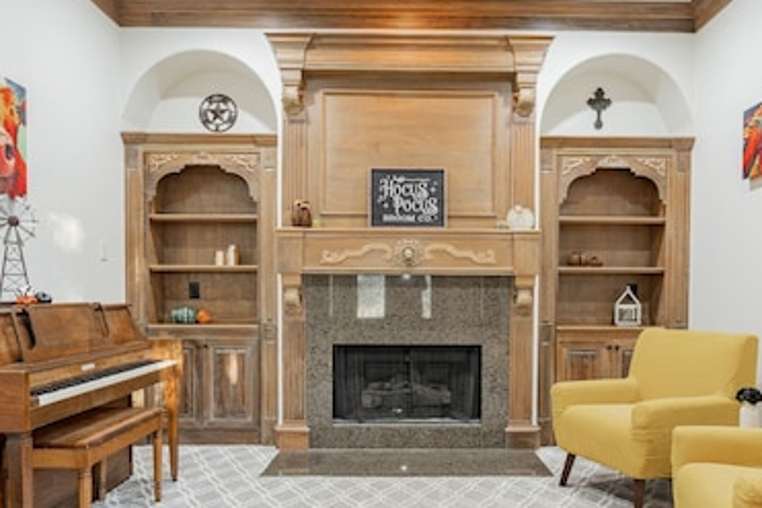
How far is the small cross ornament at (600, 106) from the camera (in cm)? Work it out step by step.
Edges: (605, 91), (593, 126)
Real span ~ 28.6 cm
Span in the image = sqrt((605 - 593)**2 + (126 - 91)**2) = 37 px
Focal length ~ 550 px
Depth = focal length * real span / span in the image = 550 * 28.6 / 37 = 425.1 cm
